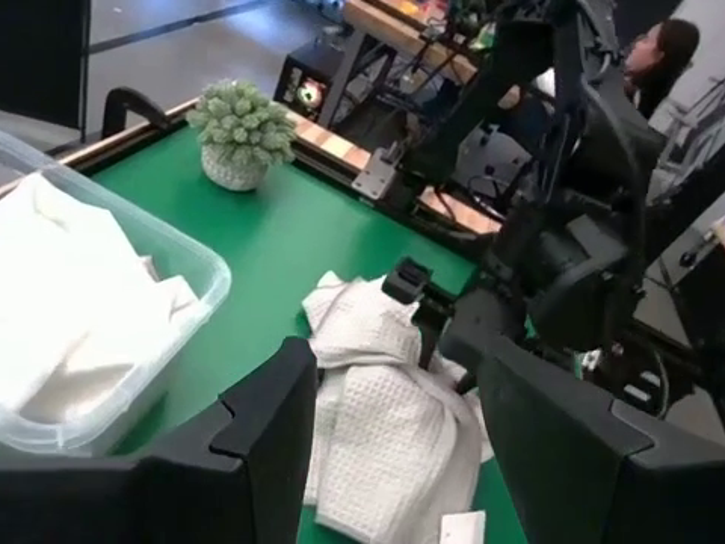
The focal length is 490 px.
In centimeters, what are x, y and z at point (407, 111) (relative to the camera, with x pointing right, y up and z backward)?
(23.4, 85.1, -260.3)

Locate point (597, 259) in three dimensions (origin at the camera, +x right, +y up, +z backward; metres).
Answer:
(0.147, 0.008, -0.308)

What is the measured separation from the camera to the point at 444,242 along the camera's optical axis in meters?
0.834

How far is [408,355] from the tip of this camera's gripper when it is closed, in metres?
0.374

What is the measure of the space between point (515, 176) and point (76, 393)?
317.6 cm

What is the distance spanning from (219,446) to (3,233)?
378 millimetres

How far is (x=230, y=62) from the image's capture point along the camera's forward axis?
9.975 ft

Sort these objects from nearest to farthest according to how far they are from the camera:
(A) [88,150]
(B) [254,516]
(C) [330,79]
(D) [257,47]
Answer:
(B) [254,516]
(A) [88,150]
(C) [330,79]
(D) [257,47]

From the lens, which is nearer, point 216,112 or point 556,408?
point 556,408

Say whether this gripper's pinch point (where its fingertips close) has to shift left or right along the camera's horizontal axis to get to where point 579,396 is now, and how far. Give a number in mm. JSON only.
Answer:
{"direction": "right", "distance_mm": 25}

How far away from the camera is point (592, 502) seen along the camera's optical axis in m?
0.063

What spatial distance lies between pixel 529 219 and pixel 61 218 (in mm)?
355

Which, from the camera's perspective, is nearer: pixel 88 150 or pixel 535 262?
pixel 535 262

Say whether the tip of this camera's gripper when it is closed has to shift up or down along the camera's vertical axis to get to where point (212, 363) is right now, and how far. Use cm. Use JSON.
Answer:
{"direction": "down", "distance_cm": 7.2}

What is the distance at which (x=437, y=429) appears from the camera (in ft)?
1.457

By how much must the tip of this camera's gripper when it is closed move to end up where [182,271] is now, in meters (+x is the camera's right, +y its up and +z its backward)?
(-0.147, 0.021, -0.264)

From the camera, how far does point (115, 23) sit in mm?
2775

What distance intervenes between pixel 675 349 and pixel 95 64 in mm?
2706

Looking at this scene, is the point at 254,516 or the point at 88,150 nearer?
the point at 254,516

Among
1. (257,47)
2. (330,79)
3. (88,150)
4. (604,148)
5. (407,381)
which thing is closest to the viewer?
(604,148)

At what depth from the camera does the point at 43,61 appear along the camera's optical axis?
1731 millimetres

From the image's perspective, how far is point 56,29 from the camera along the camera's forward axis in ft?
5.454

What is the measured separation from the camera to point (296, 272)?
639 mm

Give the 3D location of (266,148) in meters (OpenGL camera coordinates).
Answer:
(-0.130, 0.166, -0.660)

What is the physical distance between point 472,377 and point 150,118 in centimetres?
59.4

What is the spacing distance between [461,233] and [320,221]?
252 millimetres

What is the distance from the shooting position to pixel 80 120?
1913 mm
